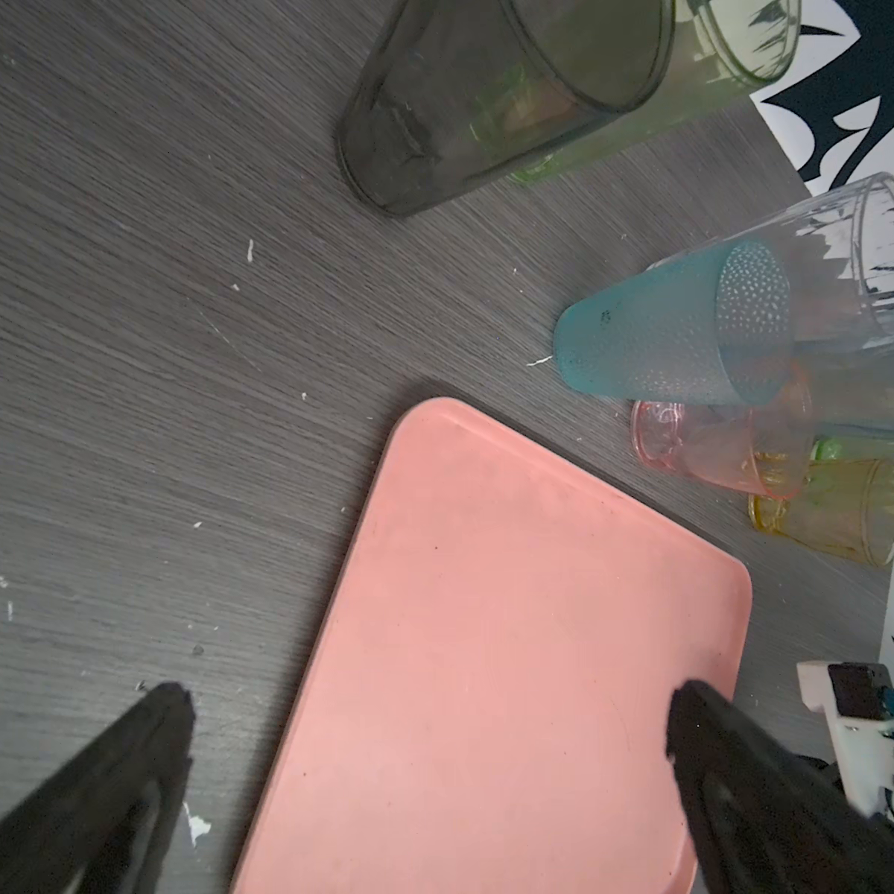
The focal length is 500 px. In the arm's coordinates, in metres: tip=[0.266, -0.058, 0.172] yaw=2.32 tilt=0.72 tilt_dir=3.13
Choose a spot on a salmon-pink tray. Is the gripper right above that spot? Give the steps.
Salmon-pink tray: at (530, 609)
Where the gripper would land: (240, 554)
Error right in the picture ≈ 0.179 m
Error up in the picture ≈ -0.052 m
Picture right, in the arm's axes = (cos(yaw), sin(yaw)) = (cos(2.32), sin(2.32)) = (-0.681, 0.732)
Picture up, in the arm's axes = (-sin(yaw), cos(yaw)) = (-0.732, -0.681)
Move = error right × picture right + error up × picture up = 0.179 × (-0.681, 0.732) + (-0.052) × (-0.732, -0.681) = (-0.084, 0.166) m
Target = tip + move = (0.266, -0.058) + (-0.084, 0.166) = (0.182, 0.108) m
Distance to move = √((-0.084)² + 0.166²) = 0.186 m
Lined up (within 0.02 m)? 0.186 ≥ 0.02, so no
